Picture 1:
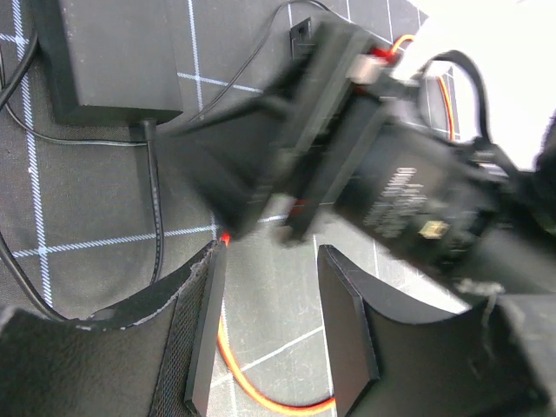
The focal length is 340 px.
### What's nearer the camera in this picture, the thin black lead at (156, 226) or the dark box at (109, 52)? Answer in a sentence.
The nearer one is the dark box.

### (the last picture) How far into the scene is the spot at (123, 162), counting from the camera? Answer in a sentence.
The depth is 20.4 centimetres.

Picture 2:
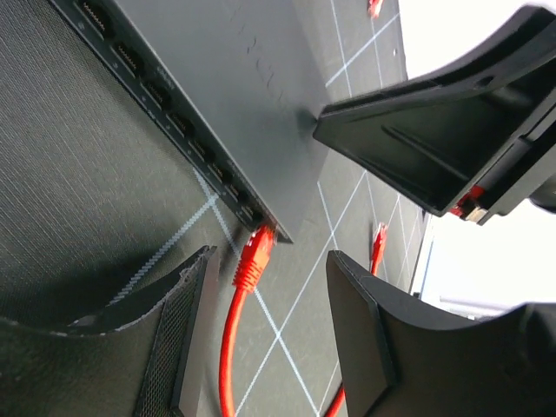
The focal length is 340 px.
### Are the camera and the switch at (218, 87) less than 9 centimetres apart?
No

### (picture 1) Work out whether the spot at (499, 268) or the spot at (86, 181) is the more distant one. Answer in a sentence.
The spot at (86, 181) sits farther back.

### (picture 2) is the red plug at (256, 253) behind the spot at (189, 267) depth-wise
Yes

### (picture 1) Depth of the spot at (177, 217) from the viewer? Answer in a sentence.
It's about 22.6 centimetres away.

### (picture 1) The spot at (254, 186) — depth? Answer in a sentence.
That's 14.8 centimetres.

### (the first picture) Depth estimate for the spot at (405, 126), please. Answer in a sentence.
Its depth is about 14.4 centimetres.

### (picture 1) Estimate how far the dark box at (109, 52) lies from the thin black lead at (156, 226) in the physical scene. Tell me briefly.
About 10.0 centimetres.

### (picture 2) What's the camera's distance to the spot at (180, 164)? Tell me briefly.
Depth: 15.1 centimetres.

